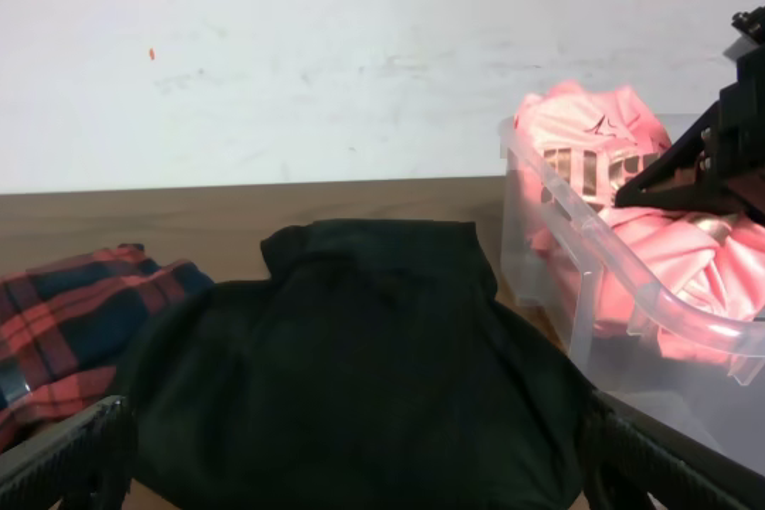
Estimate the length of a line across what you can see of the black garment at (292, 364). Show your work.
Physical span ≈ 26.5 cm
Edge pixels: (121, 364), (570, 364)
Apparent span = 570 - 121 = 449 px
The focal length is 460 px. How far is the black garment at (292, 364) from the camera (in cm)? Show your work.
Depth = focal length · physical span / apparent span = 460 · 26.5 / 449 = 27.1 cm
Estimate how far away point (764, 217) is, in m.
0.235
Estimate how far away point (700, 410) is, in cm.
19.8
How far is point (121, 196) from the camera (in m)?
0.585
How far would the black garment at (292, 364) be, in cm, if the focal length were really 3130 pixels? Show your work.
Depth = focal length · physical span / apparent span = 3130 · 26.5 / 449 = 184.7 cm
